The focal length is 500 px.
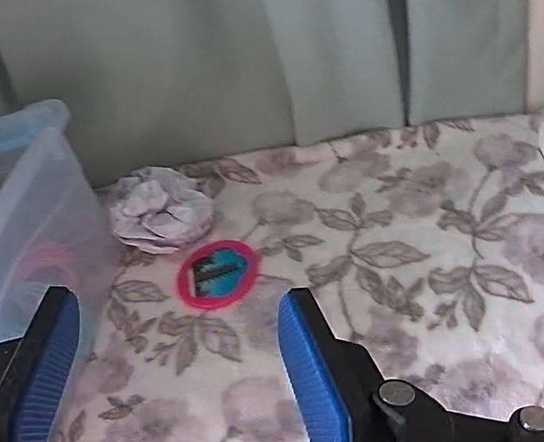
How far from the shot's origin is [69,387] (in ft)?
1.171

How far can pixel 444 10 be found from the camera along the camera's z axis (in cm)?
35.6

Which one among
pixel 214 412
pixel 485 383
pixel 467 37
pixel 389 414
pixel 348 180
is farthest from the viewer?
pixel 348 180

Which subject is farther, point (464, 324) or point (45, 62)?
point (45, 62)

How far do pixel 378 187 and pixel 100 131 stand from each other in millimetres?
279

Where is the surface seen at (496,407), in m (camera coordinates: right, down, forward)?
(0.142, 0.116, 0.266)

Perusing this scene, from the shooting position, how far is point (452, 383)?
28.8 centimetres

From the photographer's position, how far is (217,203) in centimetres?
47.5

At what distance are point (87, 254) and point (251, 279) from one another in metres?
0.139

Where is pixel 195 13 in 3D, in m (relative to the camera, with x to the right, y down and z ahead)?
(-0.059, -0.171, 0.377)

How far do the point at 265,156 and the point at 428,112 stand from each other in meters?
0.166

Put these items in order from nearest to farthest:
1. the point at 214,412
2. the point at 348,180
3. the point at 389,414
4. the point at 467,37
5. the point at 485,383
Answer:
1. the point at 389,414
2. the point at 485,383
3. the point at 214,412
4. the point at 467,37
5. the point at 348,180

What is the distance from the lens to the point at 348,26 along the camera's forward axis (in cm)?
36.4

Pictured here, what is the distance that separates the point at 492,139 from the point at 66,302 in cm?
42.2

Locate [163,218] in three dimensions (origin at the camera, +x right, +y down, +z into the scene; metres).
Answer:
(-0.096, -0.002, 0.427)

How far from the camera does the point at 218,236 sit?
44.2 cm

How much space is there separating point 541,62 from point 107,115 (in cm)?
43.5

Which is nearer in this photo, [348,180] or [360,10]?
[360,10]

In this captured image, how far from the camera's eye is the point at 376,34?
14.53 inches

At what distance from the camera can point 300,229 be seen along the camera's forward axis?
1.382 ft

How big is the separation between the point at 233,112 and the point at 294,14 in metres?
0.128

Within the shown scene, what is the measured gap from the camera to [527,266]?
32.9 cm

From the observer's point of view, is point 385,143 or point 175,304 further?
point 385,143
